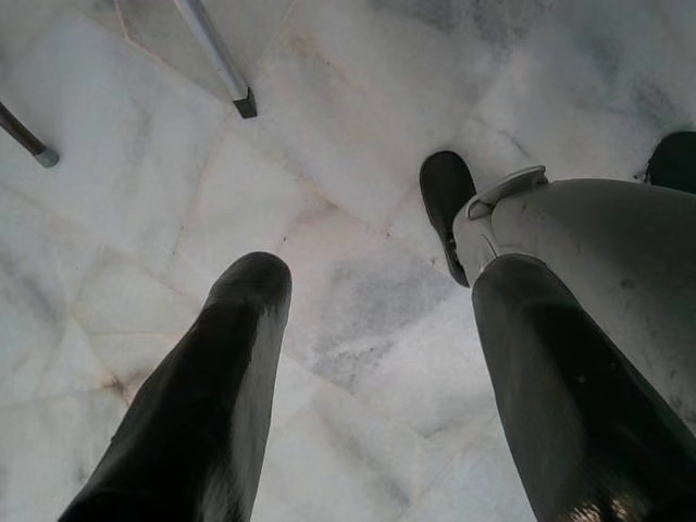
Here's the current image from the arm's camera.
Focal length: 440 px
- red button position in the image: not in the image
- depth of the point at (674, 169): 56.3 centimetres
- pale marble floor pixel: (359, 131)
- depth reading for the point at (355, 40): 56.0 centimetres
